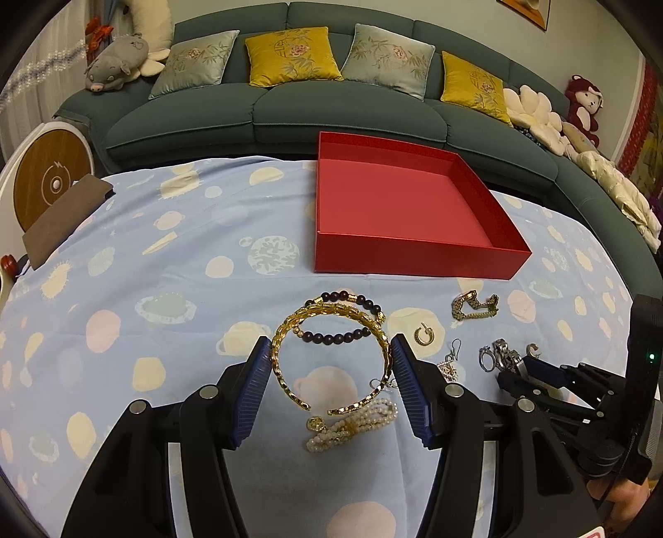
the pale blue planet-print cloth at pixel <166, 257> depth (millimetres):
224
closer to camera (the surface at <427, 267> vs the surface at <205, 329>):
surface at <205, 329>
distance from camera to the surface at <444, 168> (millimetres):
391
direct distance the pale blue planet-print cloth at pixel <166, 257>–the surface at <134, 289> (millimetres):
48
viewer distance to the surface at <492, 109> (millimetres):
902
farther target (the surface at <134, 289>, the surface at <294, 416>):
surface at <134, 289>
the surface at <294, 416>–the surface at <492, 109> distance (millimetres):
1472
